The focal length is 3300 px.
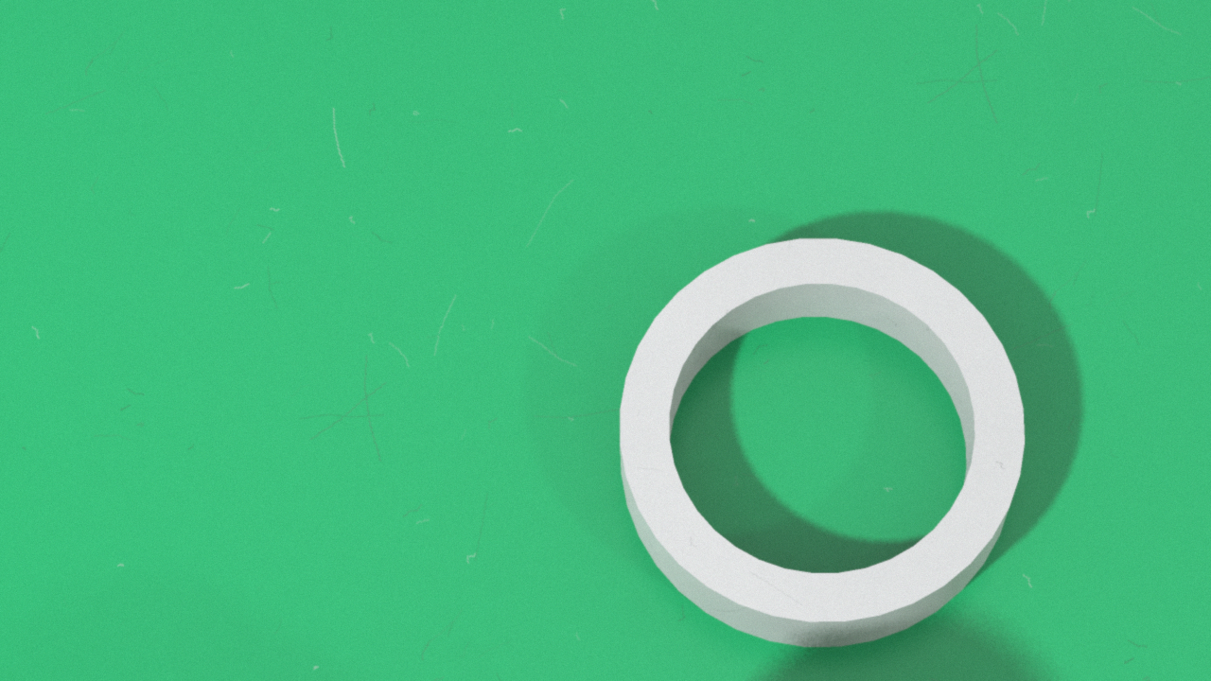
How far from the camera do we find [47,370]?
0.853 m

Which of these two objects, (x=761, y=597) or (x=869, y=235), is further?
(x=869, y=235)

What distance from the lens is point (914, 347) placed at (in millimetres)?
848

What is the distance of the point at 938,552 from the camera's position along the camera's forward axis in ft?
2.650

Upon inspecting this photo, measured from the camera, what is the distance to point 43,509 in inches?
33.08

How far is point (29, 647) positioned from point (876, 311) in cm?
23.0

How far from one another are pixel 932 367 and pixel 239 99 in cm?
19.7

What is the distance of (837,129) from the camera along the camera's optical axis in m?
0.873

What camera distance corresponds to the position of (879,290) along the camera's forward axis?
2.728 ft

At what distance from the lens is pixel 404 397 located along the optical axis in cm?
84.9

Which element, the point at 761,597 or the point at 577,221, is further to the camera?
the point at 577,221

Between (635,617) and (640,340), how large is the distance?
0.243 ft

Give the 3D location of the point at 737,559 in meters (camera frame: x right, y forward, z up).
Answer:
(0.032, 0.808, -0.054)

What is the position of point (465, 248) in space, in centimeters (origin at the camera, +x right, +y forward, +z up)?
(-3.7, 86.3, 2.4)

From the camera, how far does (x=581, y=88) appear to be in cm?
87.8

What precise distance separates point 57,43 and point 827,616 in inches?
10.32

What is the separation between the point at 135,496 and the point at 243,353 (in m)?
0.047

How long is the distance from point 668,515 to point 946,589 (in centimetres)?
7.1

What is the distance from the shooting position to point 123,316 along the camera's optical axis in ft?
2.815

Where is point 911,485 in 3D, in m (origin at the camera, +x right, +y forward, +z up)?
(0.078, 0.839, -0.037)
